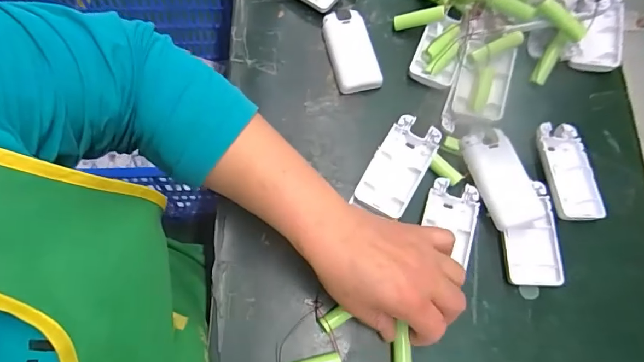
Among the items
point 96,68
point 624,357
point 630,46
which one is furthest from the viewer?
point 630,46

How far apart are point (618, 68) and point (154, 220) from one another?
1.523ft

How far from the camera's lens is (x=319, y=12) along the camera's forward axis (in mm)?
459

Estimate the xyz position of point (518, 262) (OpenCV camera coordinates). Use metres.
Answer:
(0.169, 0.073, 0.384)

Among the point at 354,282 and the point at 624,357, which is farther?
the point at 624,357

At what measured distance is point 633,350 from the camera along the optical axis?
1.245 ft

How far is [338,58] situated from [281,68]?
2.34 inches

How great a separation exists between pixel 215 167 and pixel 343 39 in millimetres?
215

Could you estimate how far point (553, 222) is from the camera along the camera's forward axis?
1.316 ft

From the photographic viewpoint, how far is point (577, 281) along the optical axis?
39.6cm

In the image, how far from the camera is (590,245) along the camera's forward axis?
1.334 feet

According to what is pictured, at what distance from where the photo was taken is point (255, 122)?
1.059 ft

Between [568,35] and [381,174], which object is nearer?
[381,174]

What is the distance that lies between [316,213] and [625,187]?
0.320 m

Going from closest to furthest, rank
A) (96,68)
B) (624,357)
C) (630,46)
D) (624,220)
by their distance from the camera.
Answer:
1. (96,68)
2. (624,357)
3. (624,220)
4. (630,46)

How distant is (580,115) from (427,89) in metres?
0.153

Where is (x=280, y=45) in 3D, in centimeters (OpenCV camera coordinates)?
(-4.6, -14.2, 44.6)

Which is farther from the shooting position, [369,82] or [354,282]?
[369,82]

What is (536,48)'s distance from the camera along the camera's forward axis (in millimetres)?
468

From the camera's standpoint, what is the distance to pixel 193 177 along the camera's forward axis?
326 mm

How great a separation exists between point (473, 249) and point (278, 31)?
0.958 feet

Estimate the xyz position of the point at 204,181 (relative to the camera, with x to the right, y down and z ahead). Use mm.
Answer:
(-97, 0, 331)

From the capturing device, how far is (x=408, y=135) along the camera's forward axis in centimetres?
40.5
